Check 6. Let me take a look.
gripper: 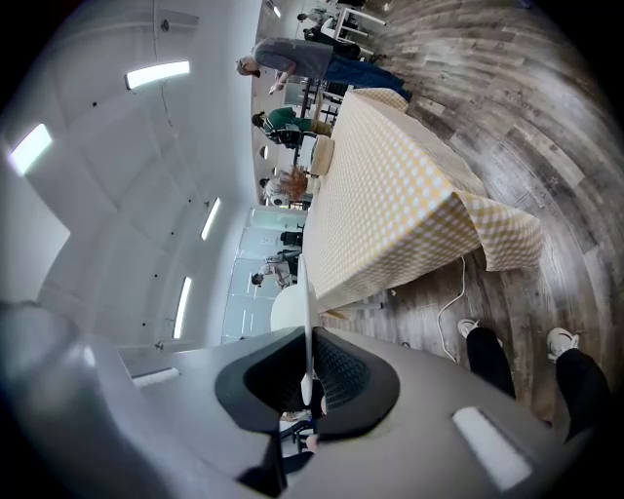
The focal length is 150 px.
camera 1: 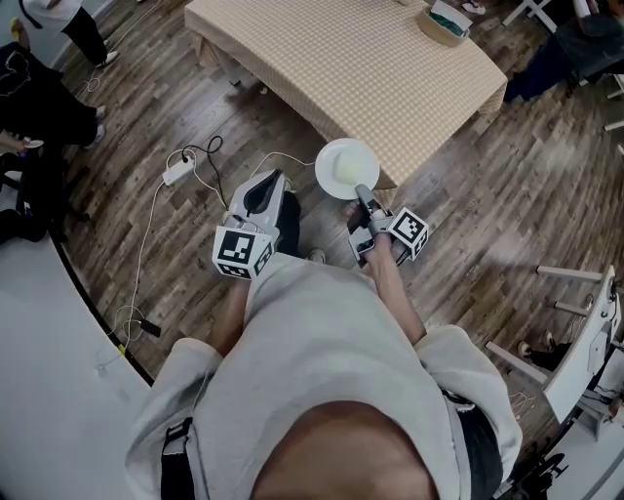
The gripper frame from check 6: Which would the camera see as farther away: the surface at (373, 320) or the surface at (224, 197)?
the surface at (224, 197)
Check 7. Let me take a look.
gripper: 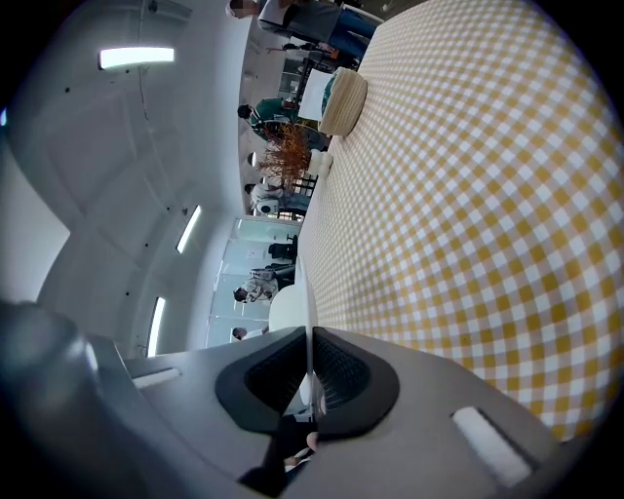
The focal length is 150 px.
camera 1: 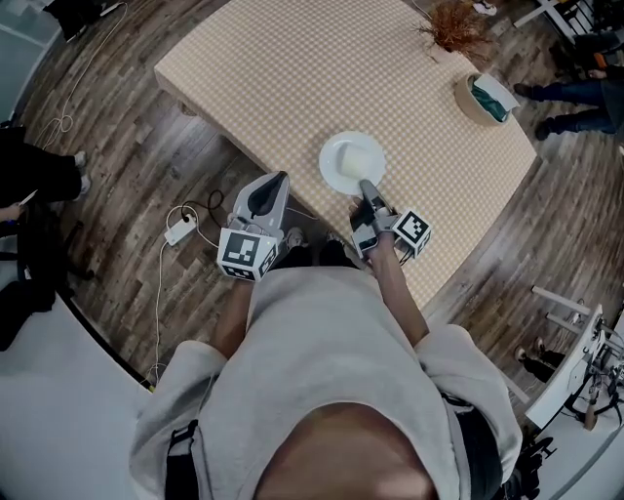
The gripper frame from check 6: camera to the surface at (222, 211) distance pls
14.6 ft
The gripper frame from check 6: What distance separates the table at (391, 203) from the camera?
0.7 ft
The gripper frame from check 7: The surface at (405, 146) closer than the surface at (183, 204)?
yes
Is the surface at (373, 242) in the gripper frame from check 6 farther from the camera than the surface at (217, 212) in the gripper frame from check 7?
no
